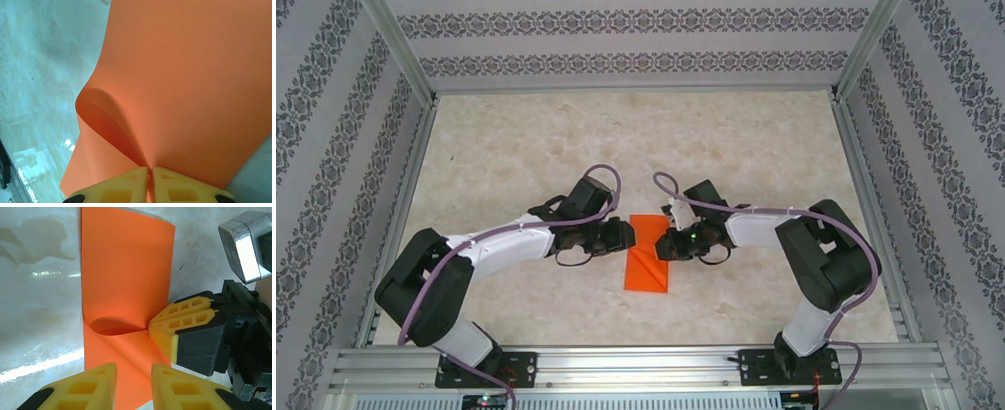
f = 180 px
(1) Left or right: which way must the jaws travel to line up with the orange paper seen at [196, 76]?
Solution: Right
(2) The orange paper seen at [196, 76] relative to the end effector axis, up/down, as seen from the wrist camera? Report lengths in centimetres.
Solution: 5.1 centimetres up
